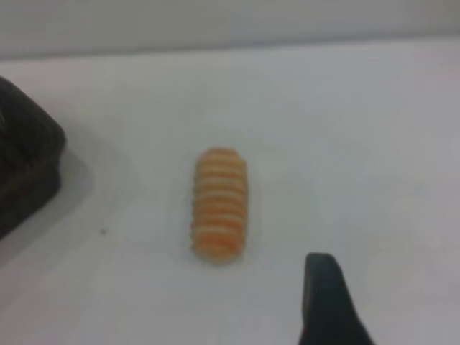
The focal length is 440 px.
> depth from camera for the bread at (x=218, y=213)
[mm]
Approximately 468 millimeters
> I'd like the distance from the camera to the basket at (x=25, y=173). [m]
Approximately 0.478 meters
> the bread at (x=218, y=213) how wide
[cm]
Approximately 6.2 centimeters
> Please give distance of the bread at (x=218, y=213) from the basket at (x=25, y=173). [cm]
Approximately 21.4 centimeters
